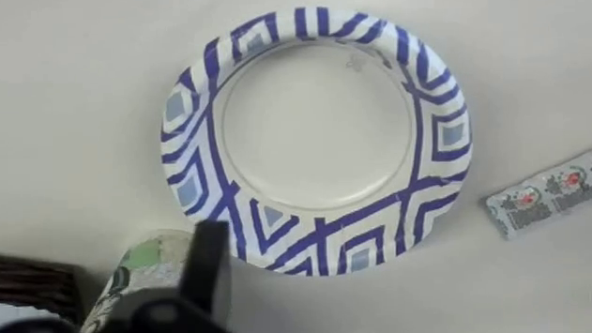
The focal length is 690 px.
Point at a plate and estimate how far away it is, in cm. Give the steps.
Pixel: (317, 124)
Endpoints: (206, 47), (429, 231)
Size in the image = sqrt((429 - 206)^2 + (231 - 47)^2) = 289 px
Real size ≈ 14.5 cm
Distance = focal length * real size / size in the image = 690 * 14.5 / 289 = 34.6 cm
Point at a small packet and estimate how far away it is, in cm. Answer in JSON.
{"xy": [561, 188], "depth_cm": 37.0}
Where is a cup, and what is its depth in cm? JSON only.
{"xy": [152, 256], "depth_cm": 37.9}
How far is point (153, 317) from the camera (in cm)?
11.6
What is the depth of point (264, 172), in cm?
37.2
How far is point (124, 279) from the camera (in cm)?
36.5
